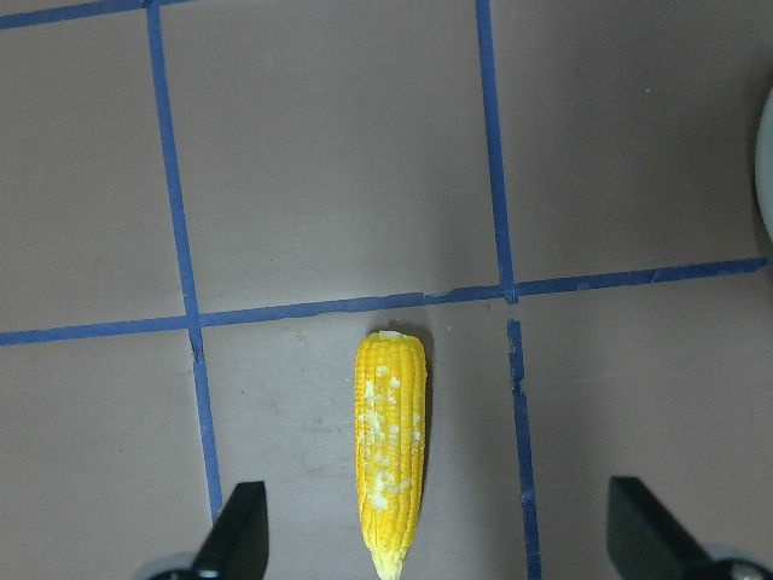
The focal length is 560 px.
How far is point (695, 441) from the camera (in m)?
0.411
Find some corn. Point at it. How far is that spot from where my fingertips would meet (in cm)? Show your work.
Where the fingertips would meet: at (433, 492), depth ≈ 16.0 cm
Corn: at (390, 367), depth ≈ 37.2 cm
Ahead = object depth - fingertip depth = 37.2 - 16.0 = 21.2 cm
Right of the fingertips ≈ -1.3 cm
Down from the fingertips ≈ -0.6 cm
Total distance = √(ahead² + right² + down²) = √(21.2² + (-1.3)² + (-0.6)²) = 21.2 cm
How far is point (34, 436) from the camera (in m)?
0.444
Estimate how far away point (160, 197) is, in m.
0.422
